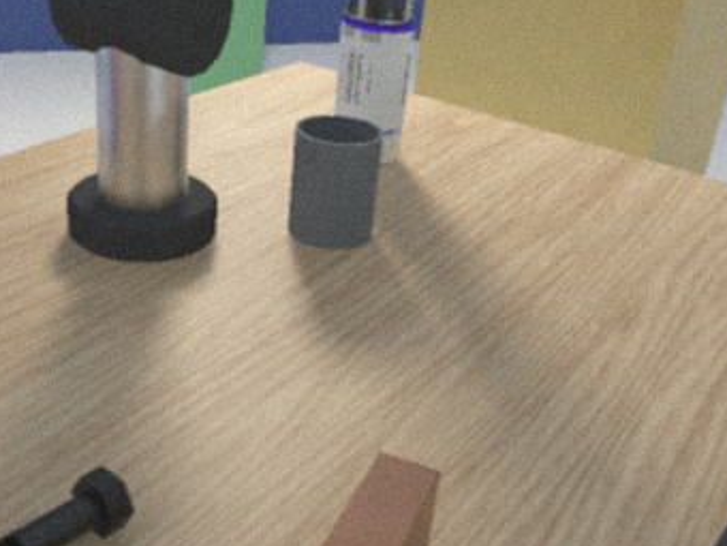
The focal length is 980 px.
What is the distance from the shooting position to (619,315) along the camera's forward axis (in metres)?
0.787

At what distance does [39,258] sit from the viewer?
0.773 meters

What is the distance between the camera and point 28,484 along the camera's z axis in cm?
54.4

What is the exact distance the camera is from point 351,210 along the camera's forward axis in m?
0.826

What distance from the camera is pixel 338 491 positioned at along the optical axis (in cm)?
56.6

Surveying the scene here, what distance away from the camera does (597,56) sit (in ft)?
5.256

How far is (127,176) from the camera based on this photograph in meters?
0.773

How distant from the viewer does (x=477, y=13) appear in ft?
5.533

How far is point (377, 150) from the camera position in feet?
2.683
